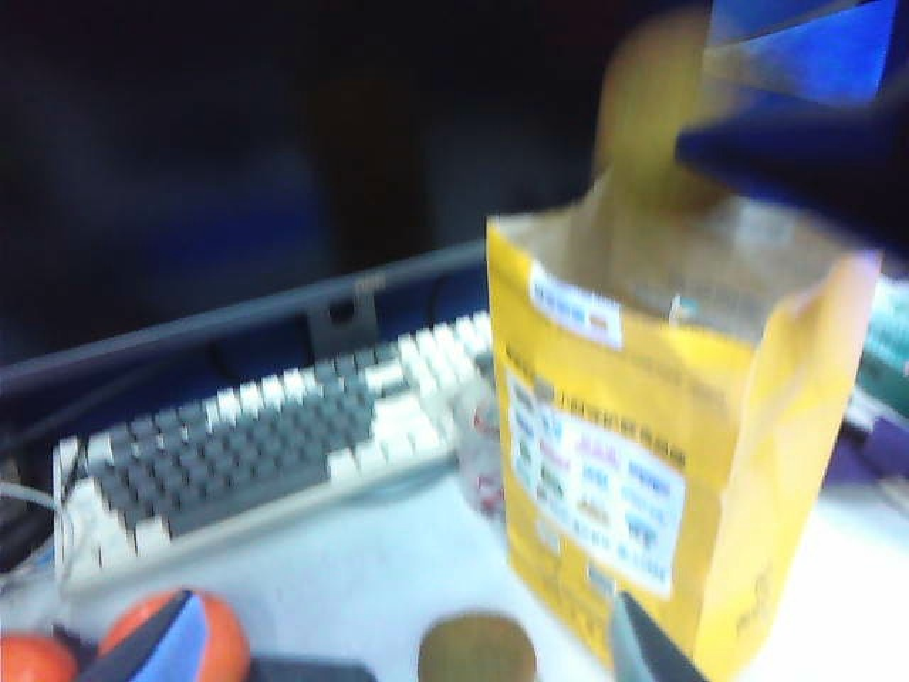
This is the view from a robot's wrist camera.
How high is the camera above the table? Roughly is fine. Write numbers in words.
Four hundred eleven millimetres
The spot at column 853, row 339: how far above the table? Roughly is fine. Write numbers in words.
Two hundred forty-eight millimetres
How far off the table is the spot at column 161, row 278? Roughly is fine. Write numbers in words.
Two hundred eighteen millimetres
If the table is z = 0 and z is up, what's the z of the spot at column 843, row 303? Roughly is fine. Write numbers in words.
Two hundred seventy millimetres
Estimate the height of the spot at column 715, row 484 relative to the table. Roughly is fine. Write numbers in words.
Two hundred ten millimetres
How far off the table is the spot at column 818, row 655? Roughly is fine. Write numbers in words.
Zero millimetres
